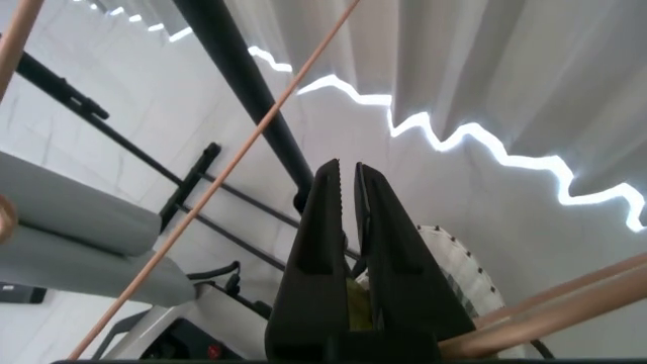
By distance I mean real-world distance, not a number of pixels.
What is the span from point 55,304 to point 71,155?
64.4 centimetres

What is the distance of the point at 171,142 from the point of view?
1.360m

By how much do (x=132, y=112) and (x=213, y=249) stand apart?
792 millimetres

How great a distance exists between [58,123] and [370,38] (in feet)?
4.908

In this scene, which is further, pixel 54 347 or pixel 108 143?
pixel 108 143

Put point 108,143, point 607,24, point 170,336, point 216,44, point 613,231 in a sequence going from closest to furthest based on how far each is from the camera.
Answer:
point 216,44 → point 607,24 → point 170,336 → point 613,231 → point 108,143

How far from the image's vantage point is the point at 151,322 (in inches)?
32.24

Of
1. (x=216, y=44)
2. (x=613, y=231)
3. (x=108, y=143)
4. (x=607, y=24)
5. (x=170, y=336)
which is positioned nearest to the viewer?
(x=216, y=44)

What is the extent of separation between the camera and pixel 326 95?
1294mm

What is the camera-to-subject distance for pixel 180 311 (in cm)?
78.9

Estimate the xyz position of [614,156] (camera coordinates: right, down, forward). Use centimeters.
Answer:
(75.1, -6.6, 83.4)

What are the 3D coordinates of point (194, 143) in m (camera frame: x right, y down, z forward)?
(-0.527, -0.160, 1.335)

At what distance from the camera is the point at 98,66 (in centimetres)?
160.4

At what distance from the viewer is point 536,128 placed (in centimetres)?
91.9

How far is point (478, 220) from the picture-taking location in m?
1.031

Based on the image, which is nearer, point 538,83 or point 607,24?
point 607,24

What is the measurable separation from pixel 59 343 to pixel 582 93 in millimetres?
1727

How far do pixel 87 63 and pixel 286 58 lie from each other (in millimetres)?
1105

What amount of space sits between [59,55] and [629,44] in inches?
89.89

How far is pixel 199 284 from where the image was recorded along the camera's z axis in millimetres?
827

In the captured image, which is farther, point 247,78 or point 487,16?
point 487,16

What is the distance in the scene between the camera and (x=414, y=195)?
3.599ft

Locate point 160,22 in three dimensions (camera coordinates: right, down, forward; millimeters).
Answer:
(-804, -785, 1592)
